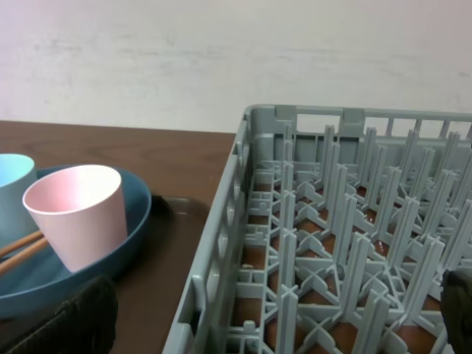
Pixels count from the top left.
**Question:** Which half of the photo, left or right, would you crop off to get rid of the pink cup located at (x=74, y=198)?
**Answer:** Left

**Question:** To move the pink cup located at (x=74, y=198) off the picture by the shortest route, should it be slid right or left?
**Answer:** Left

